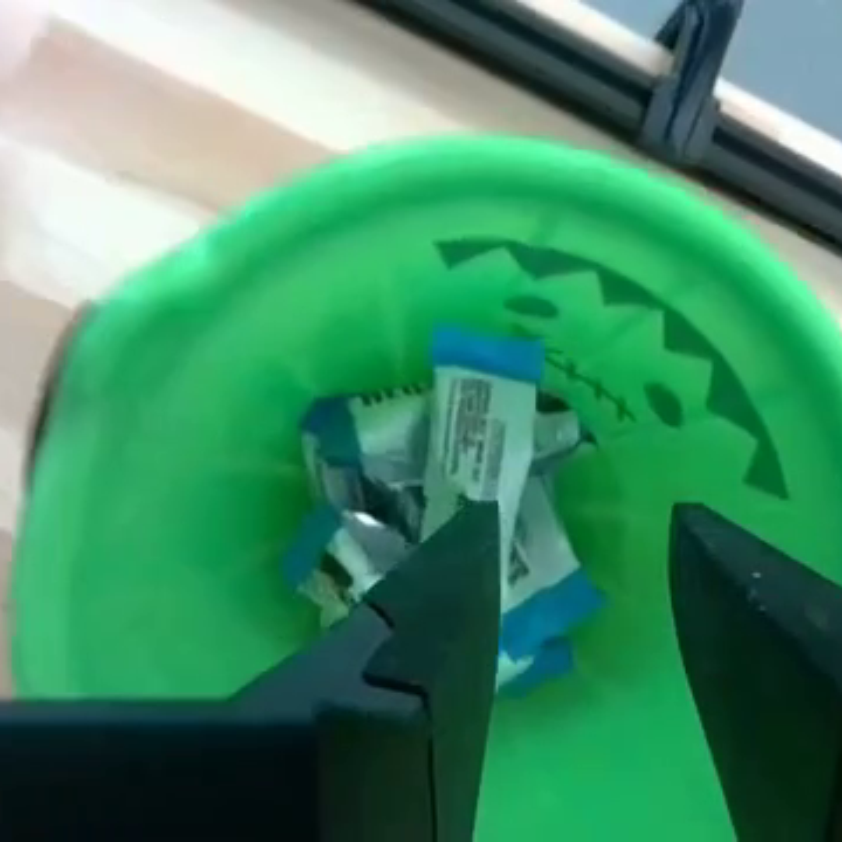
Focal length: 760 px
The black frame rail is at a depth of 26.7cm.
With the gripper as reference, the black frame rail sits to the right.
